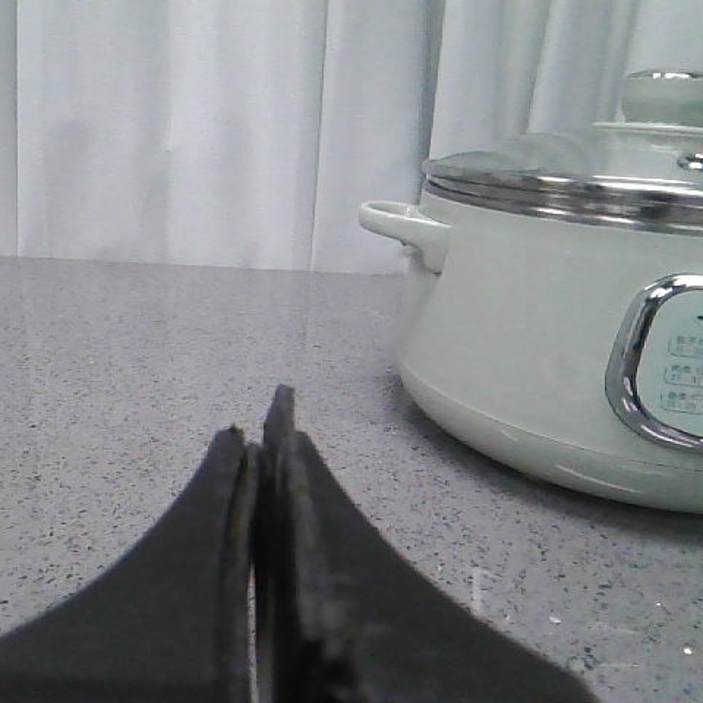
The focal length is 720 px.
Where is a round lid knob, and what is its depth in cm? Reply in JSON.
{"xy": [659, 95], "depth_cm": 35.8}
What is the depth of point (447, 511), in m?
0.321
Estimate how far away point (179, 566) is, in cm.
7.5
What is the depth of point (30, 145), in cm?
73.7
